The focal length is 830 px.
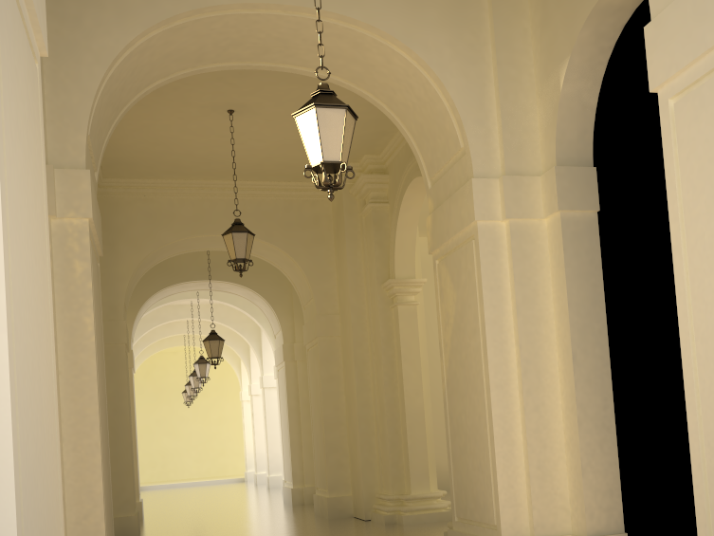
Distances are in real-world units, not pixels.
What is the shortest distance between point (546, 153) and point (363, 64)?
220 cm

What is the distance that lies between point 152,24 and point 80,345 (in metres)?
2.96

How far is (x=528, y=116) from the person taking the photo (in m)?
8.57

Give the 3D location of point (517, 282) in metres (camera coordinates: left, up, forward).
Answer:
(-1.58, -0.14, 8.17)

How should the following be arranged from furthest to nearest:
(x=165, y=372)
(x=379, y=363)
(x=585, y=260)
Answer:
(x=165, y=372)
(x=379, y=363)
(x=585, y=260)

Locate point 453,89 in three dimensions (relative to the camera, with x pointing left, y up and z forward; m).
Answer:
(-0.97, 1.75, 8.54)

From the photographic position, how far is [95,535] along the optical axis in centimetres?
688

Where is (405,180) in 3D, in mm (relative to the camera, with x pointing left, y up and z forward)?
(-812, 1425, 14132)

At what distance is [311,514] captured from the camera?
17.0 meters

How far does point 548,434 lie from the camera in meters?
7.90

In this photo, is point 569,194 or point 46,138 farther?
point 569,194

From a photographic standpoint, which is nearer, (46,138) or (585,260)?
(46,138)

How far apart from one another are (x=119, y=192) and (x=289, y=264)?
346 centimetres

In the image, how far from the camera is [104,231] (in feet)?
52.1

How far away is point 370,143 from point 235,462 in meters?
29.6

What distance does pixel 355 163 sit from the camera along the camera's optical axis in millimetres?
15801

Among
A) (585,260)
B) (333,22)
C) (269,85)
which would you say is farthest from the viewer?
(269,85)

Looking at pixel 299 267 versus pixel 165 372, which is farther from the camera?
pixel 165 372

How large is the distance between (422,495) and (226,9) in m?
8.71

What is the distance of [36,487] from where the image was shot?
3225 mm

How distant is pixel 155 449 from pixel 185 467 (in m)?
1.67

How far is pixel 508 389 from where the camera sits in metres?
8.02

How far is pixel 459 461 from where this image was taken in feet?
28.9
